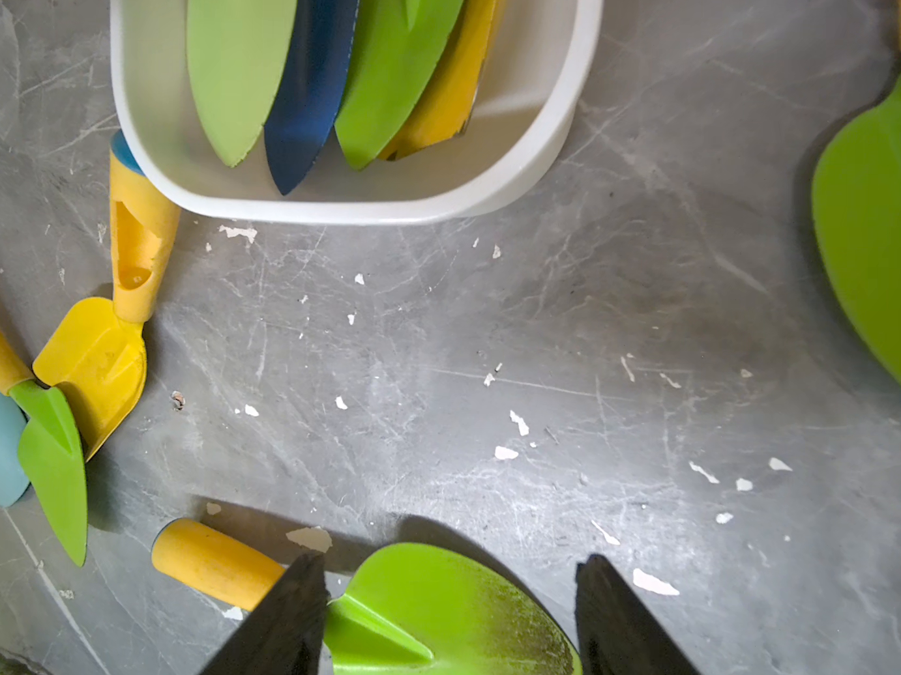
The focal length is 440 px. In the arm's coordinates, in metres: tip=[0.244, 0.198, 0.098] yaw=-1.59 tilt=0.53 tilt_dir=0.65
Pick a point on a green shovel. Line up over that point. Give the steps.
Green shovel: pixel (448, 632)
Spot straight below the gripper: (515, 446)
Offset right in the picture ≈ -0.023 m
Offset up in the picture ≈ -0.069 m
Picture right, in the arm's axes = (cos(yaw), sin(yaw)) = (cos(-1.59), sin(-1.59)) = (-0.019, -1.000)
Picture up, in the arm's axes = (-sin(yaw), cos(yaw)) = (1.000, -0.019)
Move = offset right · picture right + offset up · picture up = -0.023 · (-0.019, -1.000) + (-0.069) · (1.000, -0.019) = (-0.069, 0.024) m
New position = tip + move = (0.244, 0.198) + (-0.069, 0.024) = (0.175, 0.222) m
Length of the move = √((-0.069)² + 0.024²) = 0.073 m
Lined up before moving (within 0.02 m)? 0.073 ≥ 0.02, so no
